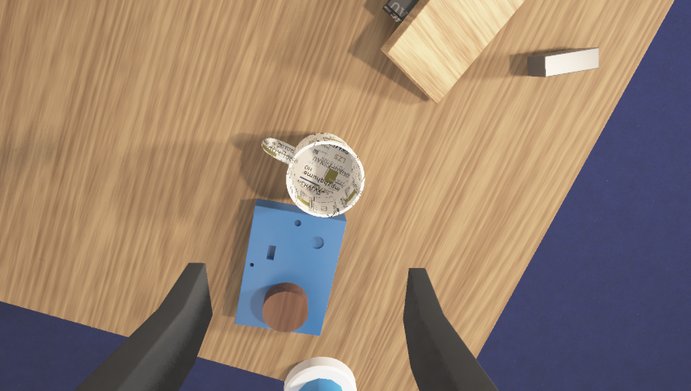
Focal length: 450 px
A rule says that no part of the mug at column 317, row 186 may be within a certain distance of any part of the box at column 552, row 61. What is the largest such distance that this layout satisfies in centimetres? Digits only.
20.2
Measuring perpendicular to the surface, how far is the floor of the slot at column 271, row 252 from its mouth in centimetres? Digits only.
0.8
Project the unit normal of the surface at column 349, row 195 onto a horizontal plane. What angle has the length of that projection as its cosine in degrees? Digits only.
2
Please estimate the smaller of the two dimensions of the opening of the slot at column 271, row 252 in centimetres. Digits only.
0.8
